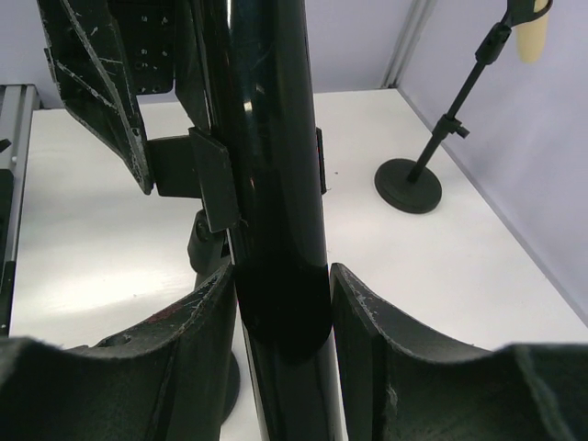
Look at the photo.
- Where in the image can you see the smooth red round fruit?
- This photo doesn't show any smooth red round fruit.
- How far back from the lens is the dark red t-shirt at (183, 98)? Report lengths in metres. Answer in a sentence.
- I can't spot any dark red t-shirt.
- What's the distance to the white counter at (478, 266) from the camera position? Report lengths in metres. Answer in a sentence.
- Measured from the camera, the white counter at (478, 266) is 0.532 metres away.
